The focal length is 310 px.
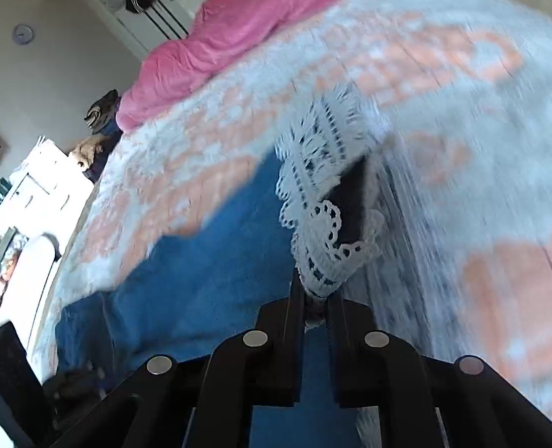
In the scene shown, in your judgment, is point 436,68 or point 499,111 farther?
point 436,68

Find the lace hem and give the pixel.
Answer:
(323, 194)

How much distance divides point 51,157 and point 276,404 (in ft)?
6.548

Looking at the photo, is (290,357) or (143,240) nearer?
(290,357)

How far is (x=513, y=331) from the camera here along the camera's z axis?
0.109 metres

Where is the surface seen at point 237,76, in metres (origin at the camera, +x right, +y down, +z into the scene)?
(-0.094, -0.326, 0.630)

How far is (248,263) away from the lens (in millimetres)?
248

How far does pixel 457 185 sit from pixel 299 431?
7.07 inches

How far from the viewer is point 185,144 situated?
21.95 inches

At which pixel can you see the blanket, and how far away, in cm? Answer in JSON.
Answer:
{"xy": [519, 174], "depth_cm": 14.2}

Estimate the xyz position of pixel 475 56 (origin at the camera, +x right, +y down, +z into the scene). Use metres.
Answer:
(0.188, -0.162, 0.219)

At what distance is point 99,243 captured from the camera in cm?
57.4

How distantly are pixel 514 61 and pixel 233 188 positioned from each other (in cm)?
32.9

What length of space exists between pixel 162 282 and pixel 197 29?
83.0cm

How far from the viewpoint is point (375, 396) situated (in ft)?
0.213

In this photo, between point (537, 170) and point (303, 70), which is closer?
point (537, 170)

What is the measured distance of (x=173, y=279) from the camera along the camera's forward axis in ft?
0.975

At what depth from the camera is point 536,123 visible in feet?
0.487

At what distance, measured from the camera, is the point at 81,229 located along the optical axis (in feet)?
2.503
